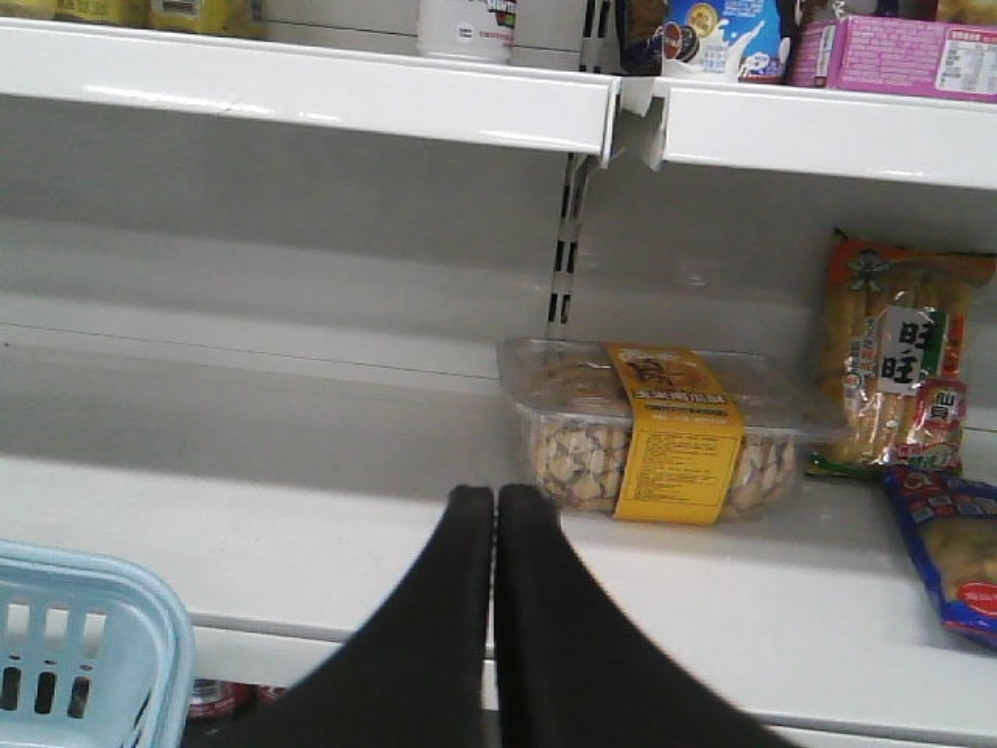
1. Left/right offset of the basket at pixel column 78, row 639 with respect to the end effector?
Just about 0.201 metres left.
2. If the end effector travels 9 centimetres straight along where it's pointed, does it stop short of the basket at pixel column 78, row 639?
Yes.
